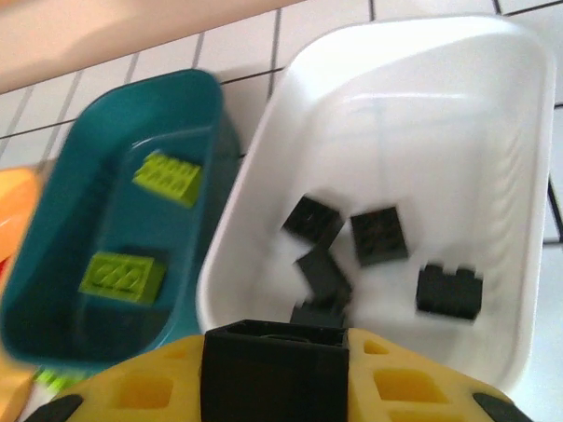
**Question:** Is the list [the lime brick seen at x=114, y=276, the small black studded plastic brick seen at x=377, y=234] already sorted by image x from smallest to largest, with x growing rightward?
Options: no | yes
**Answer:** yes

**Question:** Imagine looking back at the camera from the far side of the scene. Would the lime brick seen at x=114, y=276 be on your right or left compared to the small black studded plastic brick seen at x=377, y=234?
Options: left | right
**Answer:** right

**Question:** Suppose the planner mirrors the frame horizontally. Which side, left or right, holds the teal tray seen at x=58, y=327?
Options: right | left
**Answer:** right

